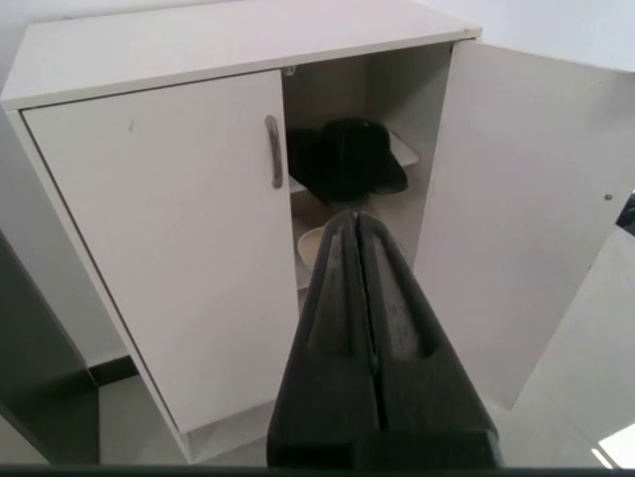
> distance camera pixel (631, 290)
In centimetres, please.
108.3 cm
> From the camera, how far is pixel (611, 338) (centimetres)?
97.0 cm
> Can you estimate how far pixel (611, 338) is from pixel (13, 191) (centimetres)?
121.1 cm
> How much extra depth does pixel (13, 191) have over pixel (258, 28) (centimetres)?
12.6 cm
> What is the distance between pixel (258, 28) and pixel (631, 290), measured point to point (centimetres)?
111.4 cm
